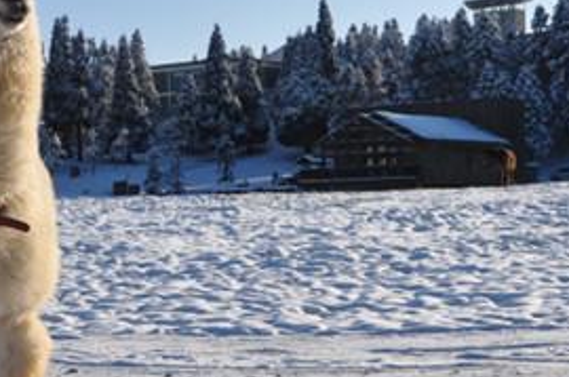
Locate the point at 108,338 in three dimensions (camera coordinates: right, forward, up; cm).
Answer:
(-167, 969, -141)

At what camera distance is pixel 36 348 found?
172 inches

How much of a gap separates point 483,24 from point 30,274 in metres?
76.7

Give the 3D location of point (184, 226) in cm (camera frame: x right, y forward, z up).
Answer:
(-193, 1961, -73)

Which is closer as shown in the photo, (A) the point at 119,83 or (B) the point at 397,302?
(B) the point at 397,302

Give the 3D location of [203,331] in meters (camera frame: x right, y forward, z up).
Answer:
(-0.79, 9.91, -1.39)

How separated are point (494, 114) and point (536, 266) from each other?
1563 inches

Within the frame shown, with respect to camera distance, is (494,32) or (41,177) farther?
(494,32)

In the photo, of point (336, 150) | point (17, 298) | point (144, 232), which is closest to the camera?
point (17, 298)

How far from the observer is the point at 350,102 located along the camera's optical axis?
7325 cm

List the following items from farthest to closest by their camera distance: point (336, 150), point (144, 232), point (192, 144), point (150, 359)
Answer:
point (192, 144)
point (336, 150)
point (144, 232)
point (150, 359)

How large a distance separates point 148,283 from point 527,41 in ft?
219

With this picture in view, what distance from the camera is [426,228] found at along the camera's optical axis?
60.1ft

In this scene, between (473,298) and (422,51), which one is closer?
(473,298)

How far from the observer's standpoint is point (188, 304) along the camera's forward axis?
1142cm

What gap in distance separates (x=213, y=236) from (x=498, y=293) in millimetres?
7304

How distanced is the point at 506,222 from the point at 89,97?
61721 millimetres

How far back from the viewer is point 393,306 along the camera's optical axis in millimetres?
10915

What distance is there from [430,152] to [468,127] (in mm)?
6936

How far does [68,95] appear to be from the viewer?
7491 centimetres

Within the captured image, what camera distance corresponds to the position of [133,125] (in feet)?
253

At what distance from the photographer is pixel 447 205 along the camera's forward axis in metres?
22.9

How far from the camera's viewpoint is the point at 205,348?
29.7ft
